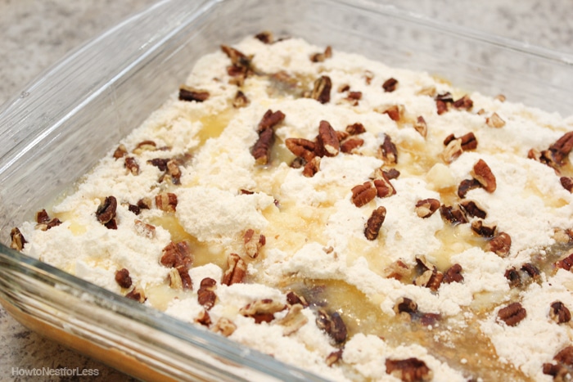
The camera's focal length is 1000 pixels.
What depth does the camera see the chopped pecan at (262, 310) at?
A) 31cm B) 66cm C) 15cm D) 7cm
A)

